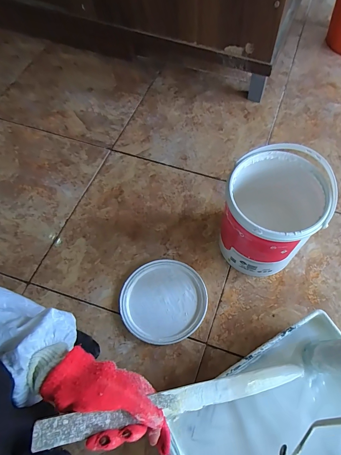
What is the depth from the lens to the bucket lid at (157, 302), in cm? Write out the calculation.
Edges: (118, 302), (208, 302)
True size parallel to the image plane: about 18.8 cm
Apparent size = 208 - 118 = 90 px
Focal length: about 260 px
Depth = focal length * true size / apparent size = 260 * 18.8 / 90 = 54.3 cm
